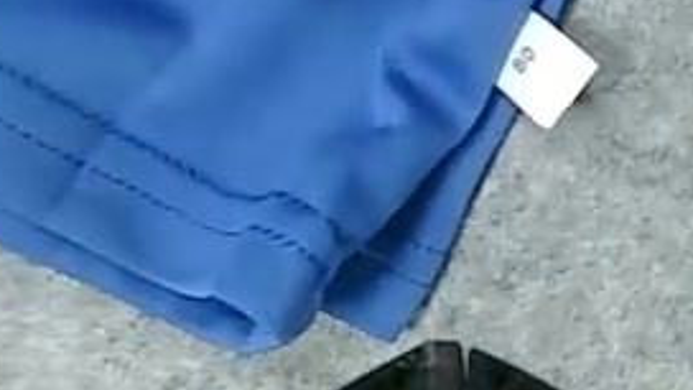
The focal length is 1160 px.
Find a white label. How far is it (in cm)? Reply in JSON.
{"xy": [546, 72], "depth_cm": 18.9}
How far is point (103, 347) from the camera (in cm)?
21.5
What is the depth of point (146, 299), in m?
0.19
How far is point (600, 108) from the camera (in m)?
0.20
